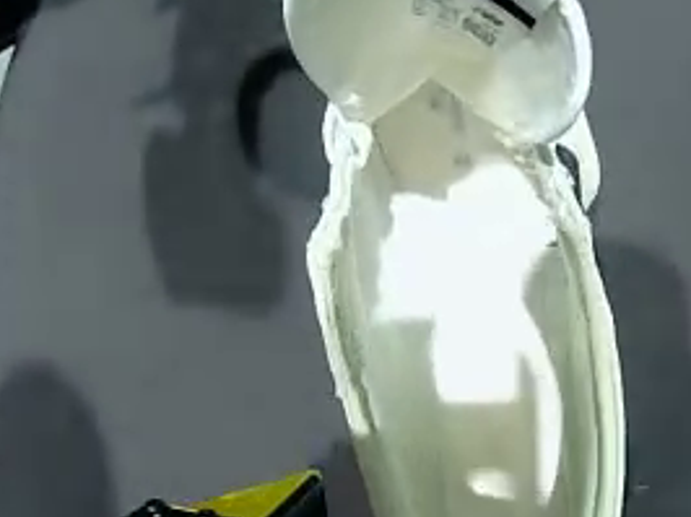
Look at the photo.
Who is nearer to the camera, the spot at column 689, row 224 or the spot at column 154, row 48? Use a full sentence. Of the spot at column 689, row 224 and the spot at column 154, row 48, the camera is closer to the spot at column 689, row 224.
Camera-to-spot at column 113, row 424 range, in m? Round it. Use a full sentence. From where the picture was taken, the spot at column 113, row 424 is about 0.28 meters away.
Checking: how far is the spot at column 113, row 424 from the spot at column 689, row 224, in m? Round it. Use a full sentence. Measured in 3D, the distance from the spot at column 113, row 424 to the spot at column 689, row 224 is 0.31 meters.
how far between the spot at column 684, row 370 and the spot at column 274, row 105
Answer in m. Round it. Use a full sentence. Going straight from the spot at column 684, row 370 to the spot at column 274, row 105 covers 0.24 meters.
which is nearer, the spot at column 274, row 105 or the spot at column 684, row 370
Use a full sentence. Of the spot at column 274, row 105 and the spot at column 684, row 370, the lower depth value goes to the spot at column 684, row 370.
What's the depth to the spot at column 79, row 276, in m? Round it. Use a full sentence. From the lens, the spot at column 79, row 276 is about 0.30 meters away.
how far the spot at column 154, row 48 from the spot at column 79, row 276
Answer in m. Round it. Use a full sentence. Between the spot at column 154, row 48 and the spot at column 79, row 276, the distance is 0.14 meters.
